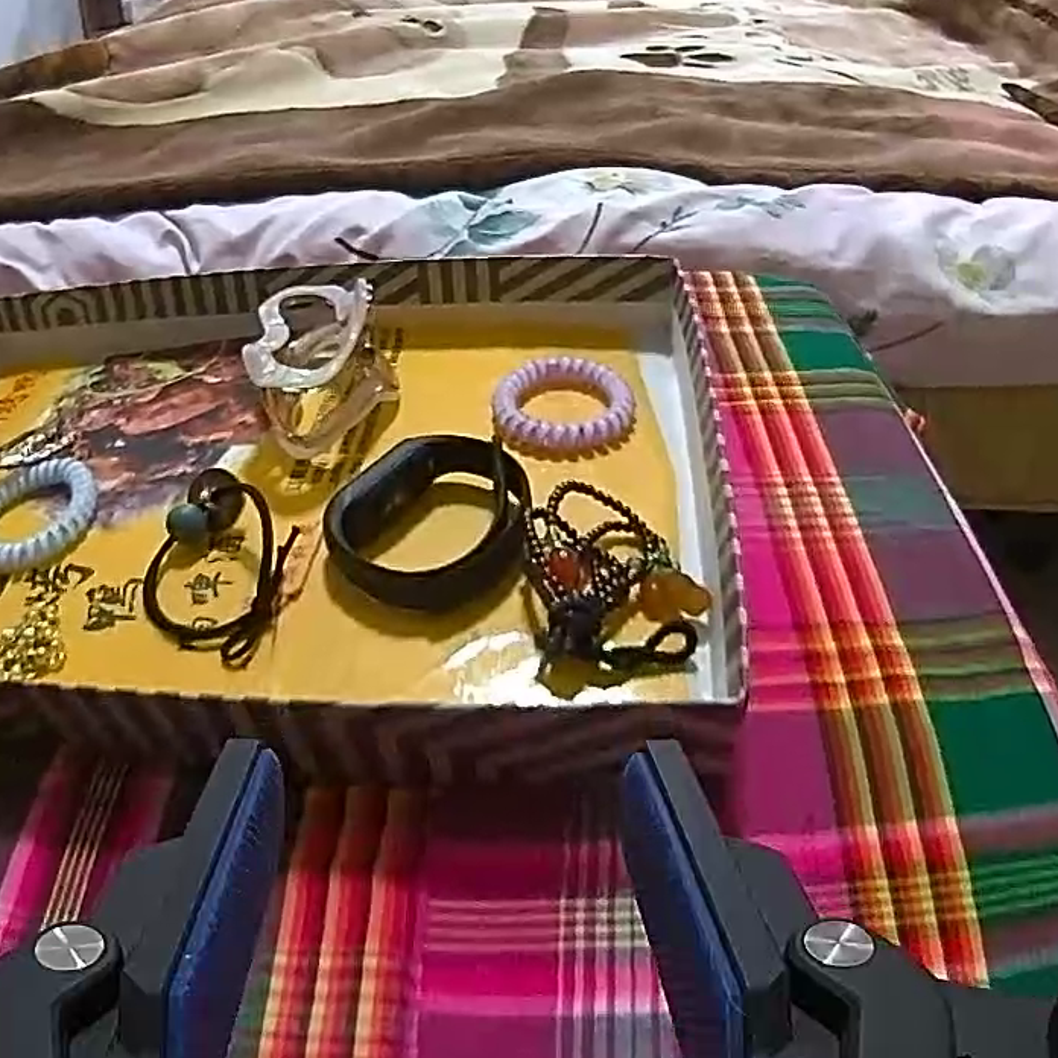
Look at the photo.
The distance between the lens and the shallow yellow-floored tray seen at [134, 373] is 39 cm.
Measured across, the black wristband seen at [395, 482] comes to 6 cm.
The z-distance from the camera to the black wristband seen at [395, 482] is 29 cm.
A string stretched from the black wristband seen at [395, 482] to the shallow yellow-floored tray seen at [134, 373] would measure 17 cm.
